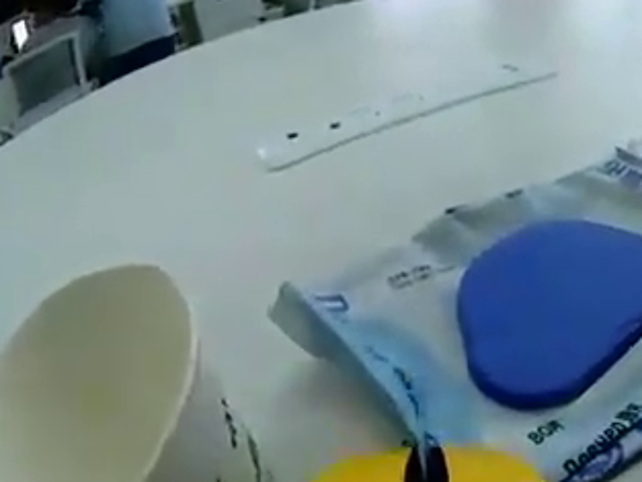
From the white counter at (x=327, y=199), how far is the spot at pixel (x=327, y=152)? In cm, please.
5.8 centimeters
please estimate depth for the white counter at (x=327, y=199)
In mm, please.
253 millimeters
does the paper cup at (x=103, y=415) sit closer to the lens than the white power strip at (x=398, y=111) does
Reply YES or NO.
YES
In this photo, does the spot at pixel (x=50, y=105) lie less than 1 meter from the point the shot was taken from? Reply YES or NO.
NO
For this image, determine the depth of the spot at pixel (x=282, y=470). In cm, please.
13.5 centimeters
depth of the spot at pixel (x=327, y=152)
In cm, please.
29.7 centimeters
